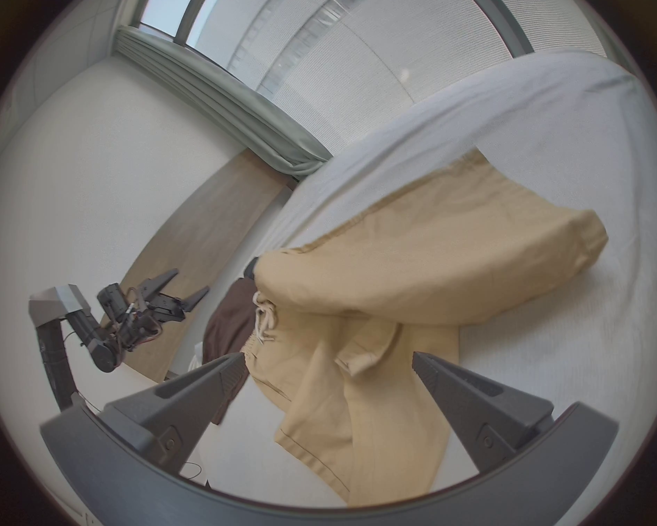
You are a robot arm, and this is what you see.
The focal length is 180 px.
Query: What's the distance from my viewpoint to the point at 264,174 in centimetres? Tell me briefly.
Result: 111.7cm.
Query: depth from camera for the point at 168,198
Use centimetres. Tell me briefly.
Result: It's 74.7cm away.
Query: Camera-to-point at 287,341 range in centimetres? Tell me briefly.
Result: Around 26.5cm.
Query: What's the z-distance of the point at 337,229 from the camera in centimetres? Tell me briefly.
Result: Depth: 35.5cm.
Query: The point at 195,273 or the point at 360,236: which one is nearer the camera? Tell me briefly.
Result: I'd say the point at 360,236.
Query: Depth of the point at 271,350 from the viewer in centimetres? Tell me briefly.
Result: Around 27.4cm.
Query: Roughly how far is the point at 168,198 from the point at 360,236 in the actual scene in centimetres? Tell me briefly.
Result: That's roughly 107.3cm.
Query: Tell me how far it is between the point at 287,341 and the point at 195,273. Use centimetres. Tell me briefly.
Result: Straight line: 76.6cm.
